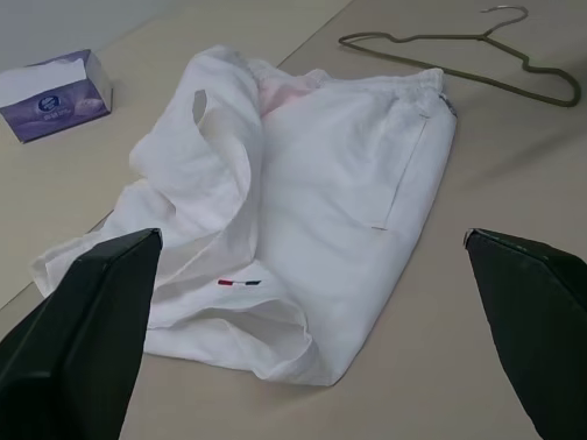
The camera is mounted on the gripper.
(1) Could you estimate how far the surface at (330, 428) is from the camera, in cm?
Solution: It's 20.9 centimetres away.
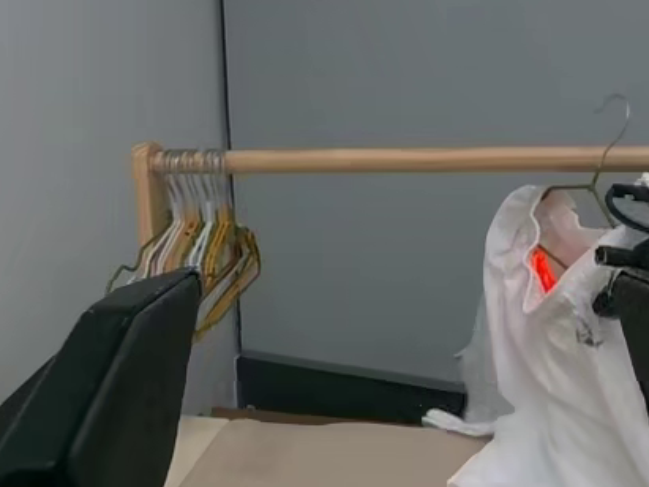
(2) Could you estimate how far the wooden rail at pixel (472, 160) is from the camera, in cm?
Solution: It's 64.9 centimetres away.
